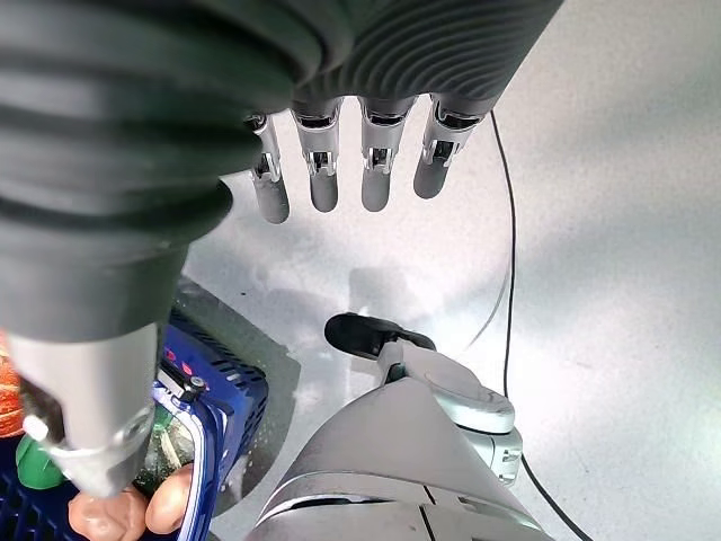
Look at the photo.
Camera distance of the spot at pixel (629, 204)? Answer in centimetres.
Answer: 63
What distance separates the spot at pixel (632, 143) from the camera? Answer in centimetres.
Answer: 63
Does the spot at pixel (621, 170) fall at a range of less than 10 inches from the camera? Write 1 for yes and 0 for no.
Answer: 0
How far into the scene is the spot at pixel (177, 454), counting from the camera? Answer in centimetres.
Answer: 48
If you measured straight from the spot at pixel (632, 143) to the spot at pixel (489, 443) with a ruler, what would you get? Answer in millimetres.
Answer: 653
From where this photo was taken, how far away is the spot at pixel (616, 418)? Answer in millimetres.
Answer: 614
